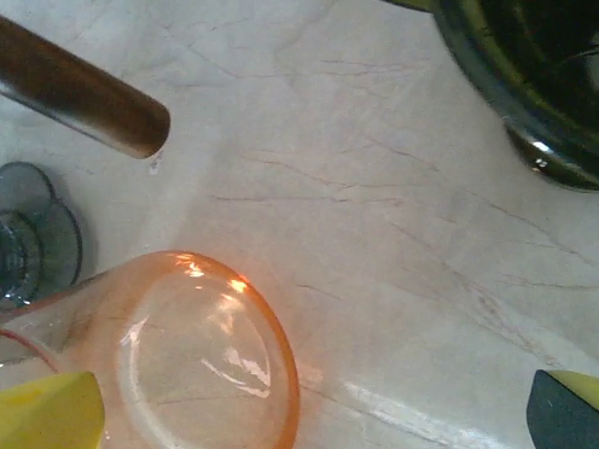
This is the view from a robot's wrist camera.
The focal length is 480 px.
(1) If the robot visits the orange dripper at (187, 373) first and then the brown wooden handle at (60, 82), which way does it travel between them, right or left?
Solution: Left
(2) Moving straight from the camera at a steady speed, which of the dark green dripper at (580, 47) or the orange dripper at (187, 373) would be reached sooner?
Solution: The dark green dripper
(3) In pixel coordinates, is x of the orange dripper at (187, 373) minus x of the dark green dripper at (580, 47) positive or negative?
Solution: Negative
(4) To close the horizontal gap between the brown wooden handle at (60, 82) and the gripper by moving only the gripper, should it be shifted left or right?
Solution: Left
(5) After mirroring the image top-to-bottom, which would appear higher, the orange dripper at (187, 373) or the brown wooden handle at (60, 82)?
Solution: The orange dripper
